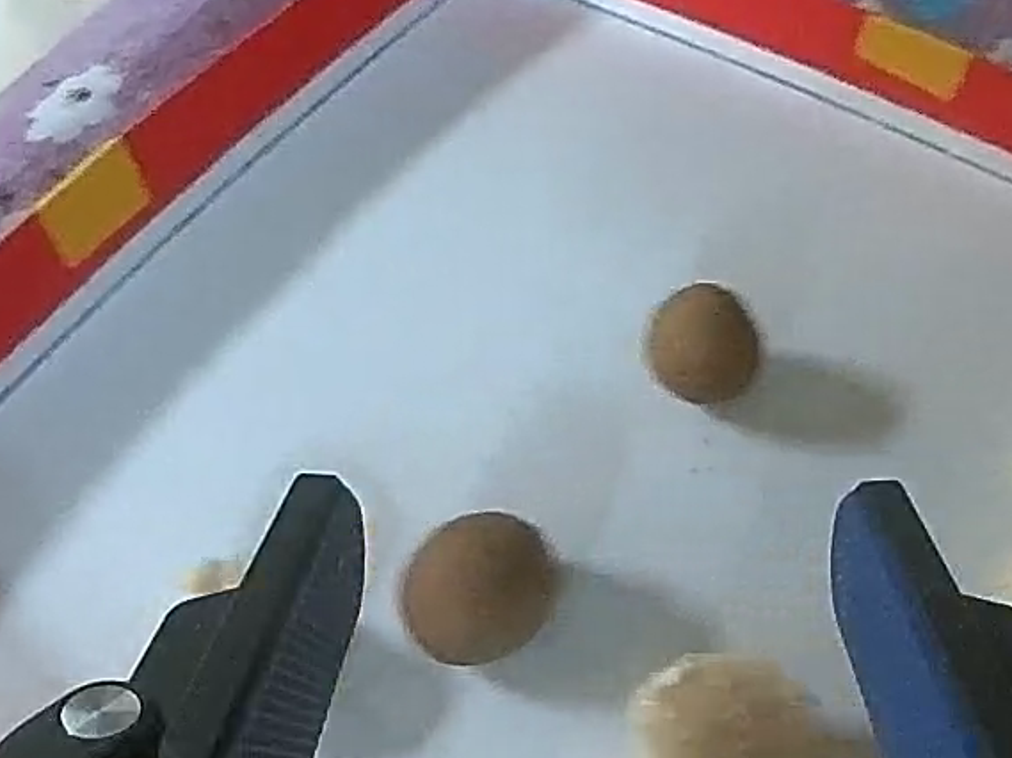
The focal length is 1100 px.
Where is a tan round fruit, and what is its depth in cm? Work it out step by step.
Location: (482, 573)
Edge pixels: (428, 537), (528, 638)
Span in pixels = sqrt((528 - 428)^2 + (638 - 537)^2) = 142 px
Actual span ≈ 2.2 cm
Distance from the camera = focal length * actual span / span in pixels = 1100 * 2.2 / 142 = 17.0 cm
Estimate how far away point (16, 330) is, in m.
0.202
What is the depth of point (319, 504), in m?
0.109
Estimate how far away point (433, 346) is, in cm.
21.2
